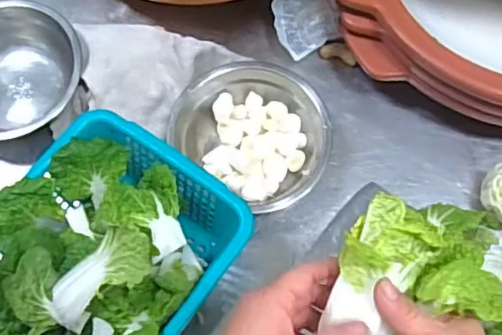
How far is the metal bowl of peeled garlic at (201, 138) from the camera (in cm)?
66.1
